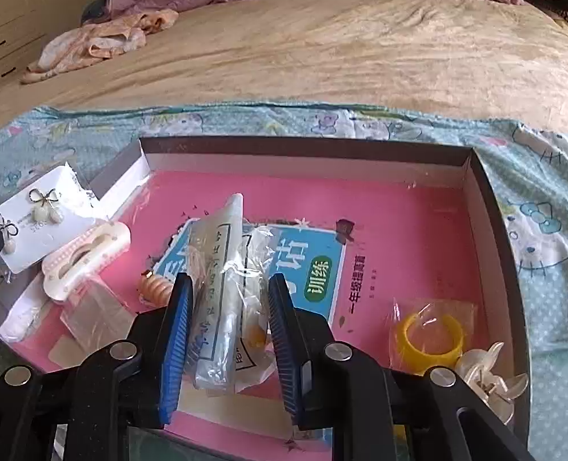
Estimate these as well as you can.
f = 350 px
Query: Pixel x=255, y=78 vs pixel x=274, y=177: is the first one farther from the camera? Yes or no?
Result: Yes
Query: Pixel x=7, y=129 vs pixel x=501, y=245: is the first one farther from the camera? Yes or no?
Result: Yes
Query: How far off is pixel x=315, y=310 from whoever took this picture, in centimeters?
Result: It's about 19.6 cm away.
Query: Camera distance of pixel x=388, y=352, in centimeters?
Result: Maybe 17.2 cm.
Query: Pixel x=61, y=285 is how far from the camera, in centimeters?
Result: That's 19.2 cm.
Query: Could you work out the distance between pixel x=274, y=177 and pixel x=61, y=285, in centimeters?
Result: I'd say 18.5 cm.
